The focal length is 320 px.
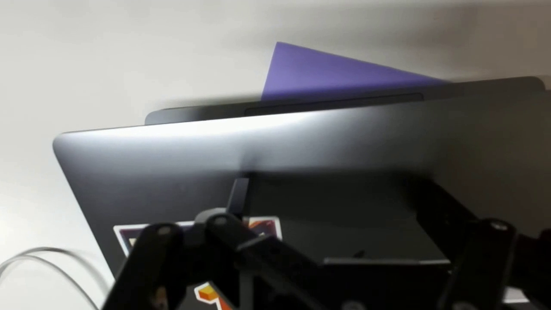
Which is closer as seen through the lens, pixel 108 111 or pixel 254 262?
pixel 254 262

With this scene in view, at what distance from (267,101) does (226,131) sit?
0.357 feet

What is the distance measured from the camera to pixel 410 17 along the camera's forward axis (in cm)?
24.9

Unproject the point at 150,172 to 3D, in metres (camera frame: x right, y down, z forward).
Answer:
(-0.068, 0.008, 0.170)

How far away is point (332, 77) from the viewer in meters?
0.256

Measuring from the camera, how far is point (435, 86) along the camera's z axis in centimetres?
24.5

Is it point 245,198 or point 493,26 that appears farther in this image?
point 493,26

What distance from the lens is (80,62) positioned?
27.8 centimetres

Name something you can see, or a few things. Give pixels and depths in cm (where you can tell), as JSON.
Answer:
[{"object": "lid", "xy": [301, 147]}, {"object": "sheet", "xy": [331, 69], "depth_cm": 25.6}]

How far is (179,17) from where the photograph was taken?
268 mm

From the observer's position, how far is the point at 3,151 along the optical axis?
0.287 m

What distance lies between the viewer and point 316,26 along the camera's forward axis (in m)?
0.257

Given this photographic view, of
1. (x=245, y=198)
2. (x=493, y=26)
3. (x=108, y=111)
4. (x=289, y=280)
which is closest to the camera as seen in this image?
(x=289, y=280)

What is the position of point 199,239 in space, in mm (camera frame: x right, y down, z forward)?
(-28, 30, 112)

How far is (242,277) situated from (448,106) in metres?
0.118

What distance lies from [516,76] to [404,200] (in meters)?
0.163

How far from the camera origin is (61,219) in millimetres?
281

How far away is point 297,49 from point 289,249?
0.662ft
